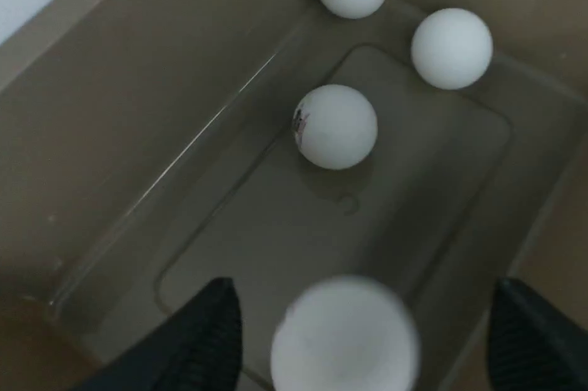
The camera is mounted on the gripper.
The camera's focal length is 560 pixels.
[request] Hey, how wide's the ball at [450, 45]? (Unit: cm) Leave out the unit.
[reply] 4.0
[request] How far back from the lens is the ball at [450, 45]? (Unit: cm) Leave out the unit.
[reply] 27.7
